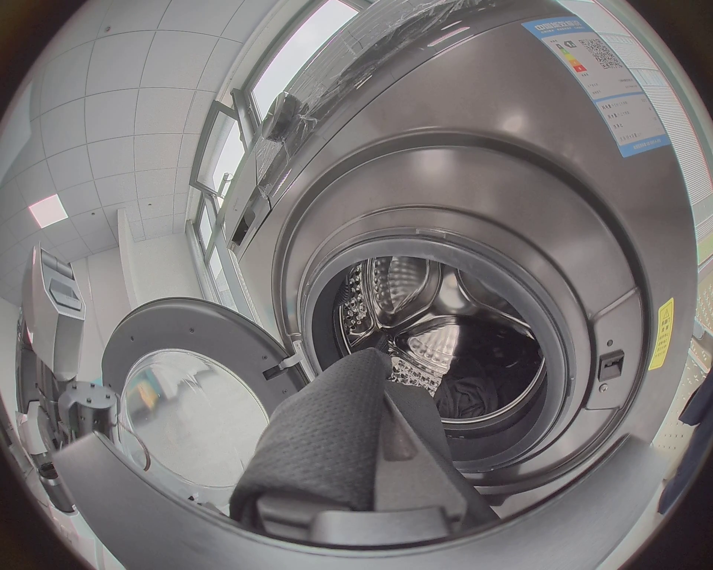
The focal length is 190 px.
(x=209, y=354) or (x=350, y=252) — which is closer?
(x=350, y=252)

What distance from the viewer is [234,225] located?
0.298 m

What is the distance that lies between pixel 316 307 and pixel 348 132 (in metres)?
0.197

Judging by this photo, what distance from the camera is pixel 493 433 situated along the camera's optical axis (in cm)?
17.9

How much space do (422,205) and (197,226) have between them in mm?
4417

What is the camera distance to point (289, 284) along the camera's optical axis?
0.882 ft

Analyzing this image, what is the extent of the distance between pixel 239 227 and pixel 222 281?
3.061 metres

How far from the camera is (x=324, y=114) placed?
0.449 feet

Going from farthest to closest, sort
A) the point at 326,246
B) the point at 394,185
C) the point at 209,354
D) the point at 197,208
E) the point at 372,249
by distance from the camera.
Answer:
1. the point at 197,208
2. the point at 209,354
3. the point at 326,246
4. the point at 372,249
5. the point at 394,185

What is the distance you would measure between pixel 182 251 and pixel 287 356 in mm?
4026

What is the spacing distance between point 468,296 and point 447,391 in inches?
8.41

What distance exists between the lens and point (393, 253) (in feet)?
0.502

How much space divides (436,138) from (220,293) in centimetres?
371.3

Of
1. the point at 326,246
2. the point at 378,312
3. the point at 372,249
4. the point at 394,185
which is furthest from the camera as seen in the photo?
the point at 378,312

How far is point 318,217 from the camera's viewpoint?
196 mm

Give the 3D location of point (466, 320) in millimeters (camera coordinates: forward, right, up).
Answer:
(407, 251, -84)

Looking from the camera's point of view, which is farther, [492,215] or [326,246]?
[326,246]

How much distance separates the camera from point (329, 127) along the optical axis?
14.2 centimetres

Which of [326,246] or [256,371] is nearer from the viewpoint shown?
[326,246]

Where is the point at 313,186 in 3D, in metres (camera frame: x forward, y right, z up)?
(0.178, -0.044, 0.099)

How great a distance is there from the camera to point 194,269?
2841 millimetres

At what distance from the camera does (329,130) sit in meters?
0.143

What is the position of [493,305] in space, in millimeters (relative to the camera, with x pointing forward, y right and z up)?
(358, 288, -46)
